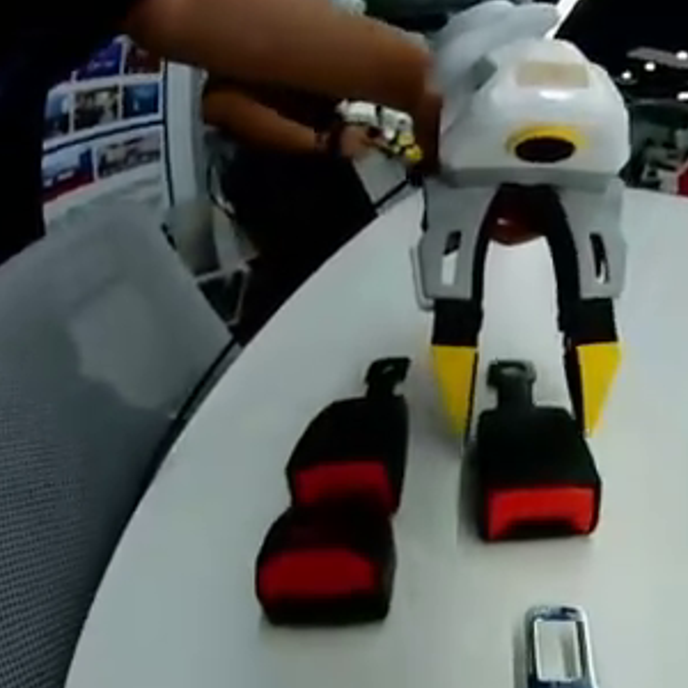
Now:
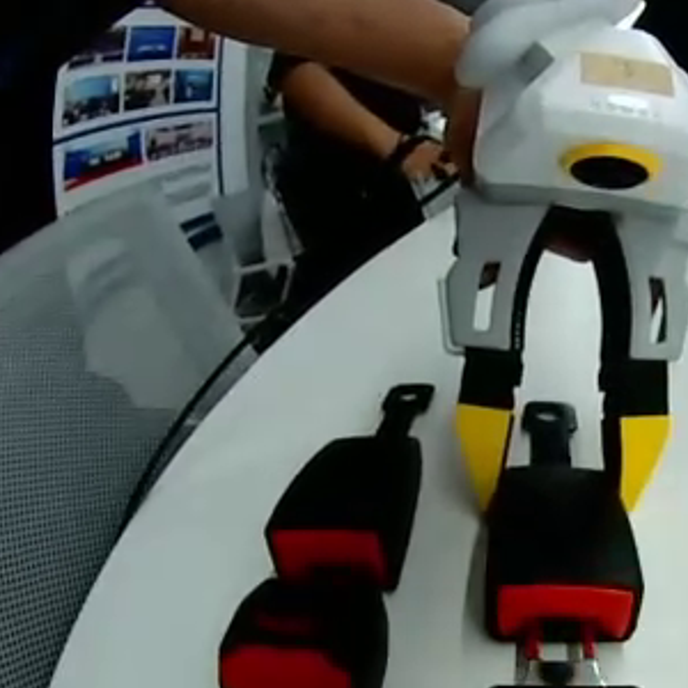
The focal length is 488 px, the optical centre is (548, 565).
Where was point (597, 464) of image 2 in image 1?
[560, 400]
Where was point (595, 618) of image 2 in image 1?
[566, 517]
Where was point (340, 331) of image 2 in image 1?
[317, 319]
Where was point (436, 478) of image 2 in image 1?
[422, 428]
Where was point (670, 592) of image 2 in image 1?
[628, 500]
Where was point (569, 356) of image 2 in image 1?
[528, 325]
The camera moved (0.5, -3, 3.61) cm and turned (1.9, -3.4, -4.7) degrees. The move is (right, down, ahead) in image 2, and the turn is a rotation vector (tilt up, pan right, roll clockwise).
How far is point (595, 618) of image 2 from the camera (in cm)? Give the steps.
Match in image 1: (566, 517)
Lens distortion: small
With the camera's turn undone = (566, 517) rotated by (-1.9, 3.4, 4.7) degrees = (598, 536)
Shift in y = 536 − 618 = -82 px
Pixels from centre = 536 − 565 = -29 px
Depth = (focal length × move down − pixels from centre × move ahead) ÷ shift = (488 × (-3) − (-29) × 3.61) ÷ (-82) = (-1464 − (-104.69)) ÷ (-82) = -1359.31 ÷ (-82) = 16.6 cm
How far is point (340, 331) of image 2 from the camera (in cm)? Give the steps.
Match in image 1: (317, 319)
Lens distortion: too large to triangulate
Estimated depth ≈ 34.3 cm
